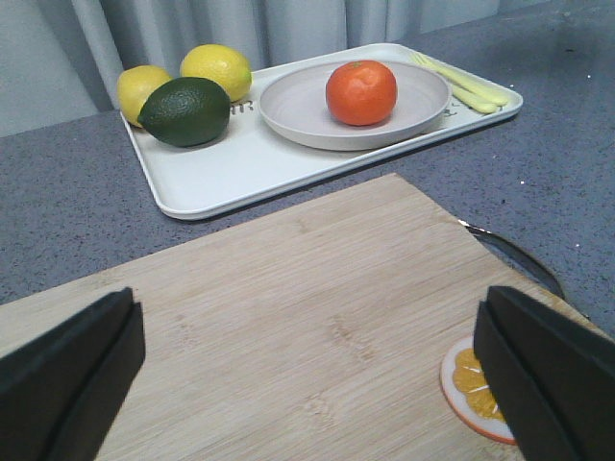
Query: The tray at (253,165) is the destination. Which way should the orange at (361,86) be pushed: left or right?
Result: left
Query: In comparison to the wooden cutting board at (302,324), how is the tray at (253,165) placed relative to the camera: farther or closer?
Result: farther
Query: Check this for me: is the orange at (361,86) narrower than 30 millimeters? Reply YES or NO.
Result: NO
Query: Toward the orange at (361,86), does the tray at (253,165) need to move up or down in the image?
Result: up
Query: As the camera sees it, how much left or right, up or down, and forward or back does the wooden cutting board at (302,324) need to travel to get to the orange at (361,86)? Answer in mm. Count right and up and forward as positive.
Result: [53, 179, 171]
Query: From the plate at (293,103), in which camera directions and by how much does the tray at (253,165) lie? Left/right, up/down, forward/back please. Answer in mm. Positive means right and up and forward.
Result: [-34, -82, -109]
